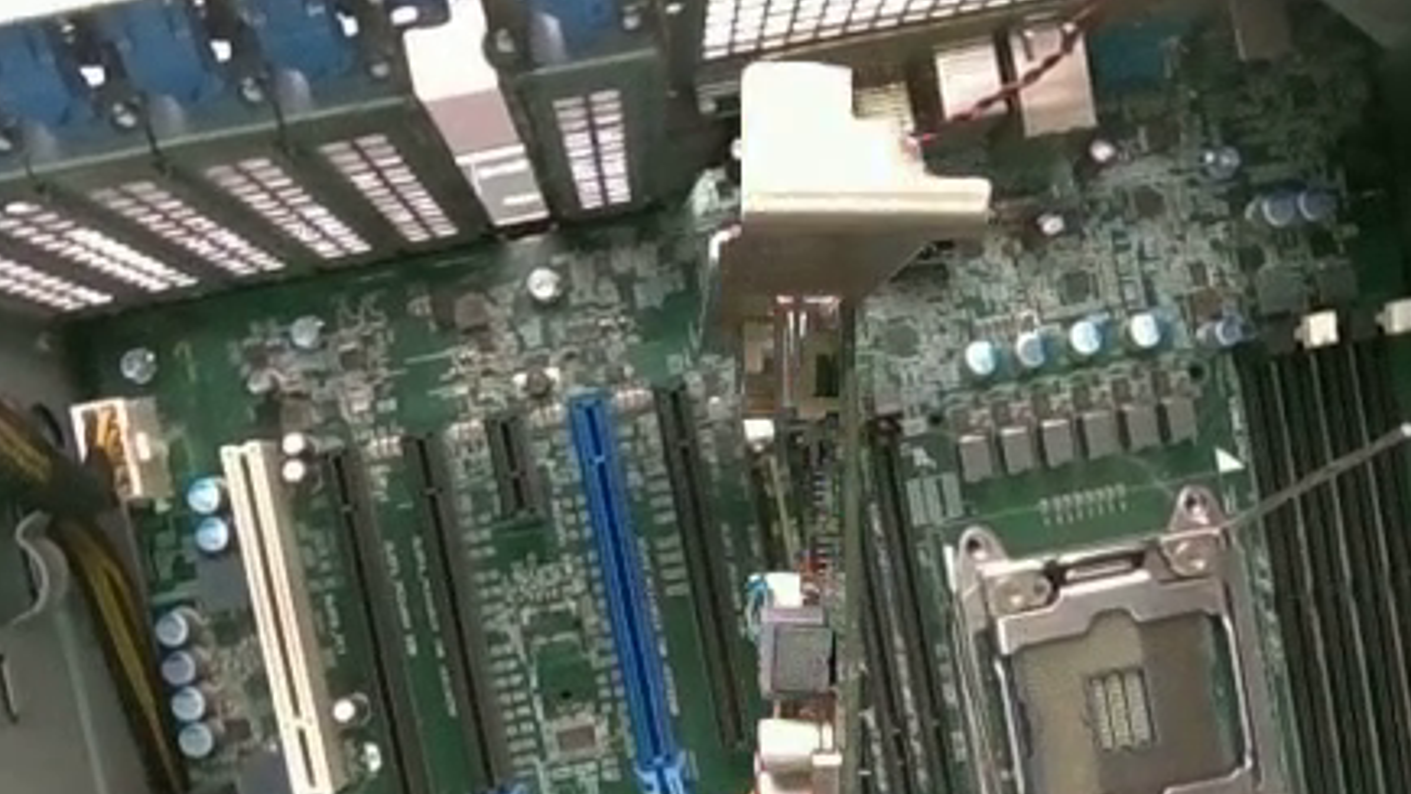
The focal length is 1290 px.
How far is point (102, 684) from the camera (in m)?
0.29
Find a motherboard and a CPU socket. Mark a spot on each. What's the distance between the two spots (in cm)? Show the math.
Motherboard: at (489, 564), depth ≈ 31.2 cm
CPU socket: at (1110, 662), depth ≈ 31.5 cm
Gap in the image plane ≈ 15.4 cm
Depth gap = 31.5 - 31.2 = 0.3 cm
Straight-line distance = √(gap in the image plane² + depth gap²) = √(15.4² + 0.3²) = 15.4 cm
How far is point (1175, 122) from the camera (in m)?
0.31
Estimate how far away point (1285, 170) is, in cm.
31.5
